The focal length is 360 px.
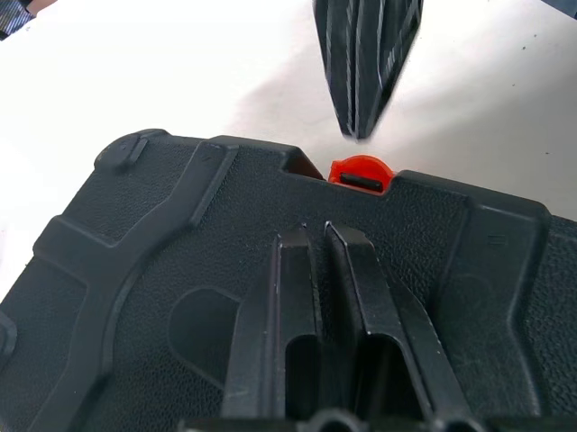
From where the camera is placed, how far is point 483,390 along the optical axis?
0.079 meters

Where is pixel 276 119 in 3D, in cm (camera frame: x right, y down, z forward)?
(-0.7, -5.5, 19.9)

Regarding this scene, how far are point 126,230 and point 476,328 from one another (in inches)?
4.88

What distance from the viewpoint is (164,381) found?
0.106 m

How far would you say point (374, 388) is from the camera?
0.065 meters

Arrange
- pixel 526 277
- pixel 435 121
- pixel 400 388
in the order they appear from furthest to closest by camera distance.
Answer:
1. pixel 435 121
2. pixel 526 277
3. pixel 400 388

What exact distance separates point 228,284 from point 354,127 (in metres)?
0.062

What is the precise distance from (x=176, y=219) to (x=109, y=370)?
0.054 metres

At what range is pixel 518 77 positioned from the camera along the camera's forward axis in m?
0.170

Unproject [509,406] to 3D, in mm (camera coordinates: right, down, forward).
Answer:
(47, 41, 76)

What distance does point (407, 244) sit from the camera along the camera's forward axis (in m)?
0.100

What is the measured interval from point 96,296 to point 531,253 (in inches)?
5.39

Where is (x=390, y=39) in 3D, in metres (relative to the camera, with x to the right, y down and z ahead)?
(0.028, -0.049, 0.097)

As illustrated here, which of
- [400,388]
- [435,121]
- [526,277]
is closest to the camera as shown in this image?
[400,388]

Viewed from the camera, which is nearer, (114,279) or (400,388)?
(400,388)

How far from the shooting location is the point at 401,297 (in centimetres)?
7.1

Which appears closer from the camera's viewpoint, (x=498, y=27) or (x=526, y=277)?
(x=526, y=277)

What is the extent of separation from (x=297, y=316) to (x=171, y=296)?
0.070 meters

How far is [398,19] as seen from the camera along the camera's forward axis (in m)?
0.096

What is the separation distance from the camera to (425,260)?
96 millimetres

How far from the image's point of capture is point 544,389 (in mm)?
76

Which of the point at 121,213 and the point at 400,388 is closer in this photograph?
the point at 400,388

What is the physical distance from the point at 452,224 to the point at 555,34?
0.495ft
